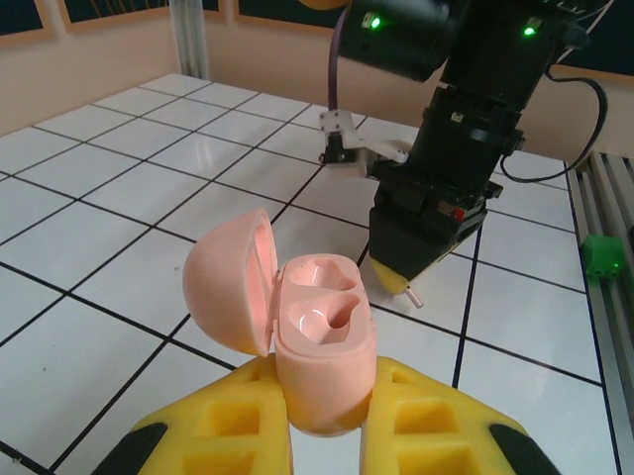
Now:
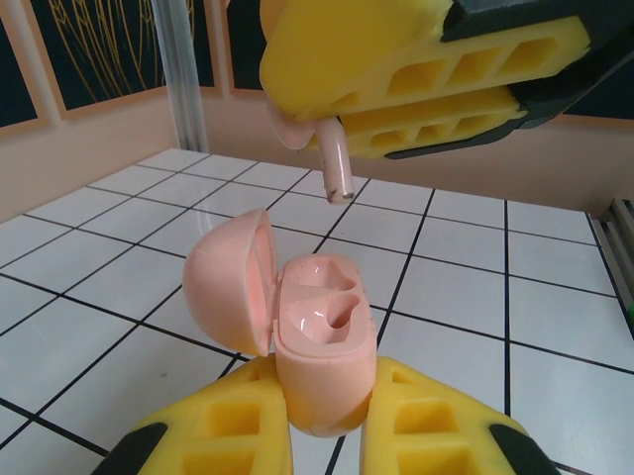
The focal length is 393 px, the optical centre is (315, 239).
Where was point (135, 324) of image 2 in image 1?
[146, 228]
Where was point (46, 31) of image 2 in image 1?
out of view
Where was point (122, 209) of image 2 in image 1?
[127, 128]
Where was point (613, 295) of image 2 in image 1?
[571, 233]
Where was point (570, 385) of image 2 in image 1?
[518, 298]
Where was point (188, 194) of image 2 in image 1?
[191, 118]
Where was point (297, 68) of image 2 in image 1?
out of view
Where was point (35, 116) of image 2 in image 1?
[40, 26]
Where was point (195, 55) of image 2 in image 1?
out of view
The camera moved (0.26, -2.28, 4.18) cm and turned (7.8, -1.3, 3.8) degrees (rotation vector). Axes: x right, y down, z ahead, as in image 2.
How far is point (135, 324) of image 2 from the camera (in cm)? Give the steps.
Match in image 1: (146, 228)
Lens distortion: small
Without the rotation = (146, 228) rotated by (-7.8, 1.3, -3.8) degrees = (157, 292)
Disparity in y = 292 - 324 = -32 px
Pixels from centre = 292 - 239 = 53 px
Depth = (focal length × move down - pixels from centre × move ahead) / disparity = (393 × (-2.28) - 53 × 4.18) / (-32) = (-896.04 - 221.54) / (-32) = -1117.58 / (-32) = 34.9 cm
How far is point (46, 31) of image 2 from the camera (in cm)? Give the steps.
Match in image 1: out of view, so can't triangulate
Depth by eye ≈ 50.7 cm
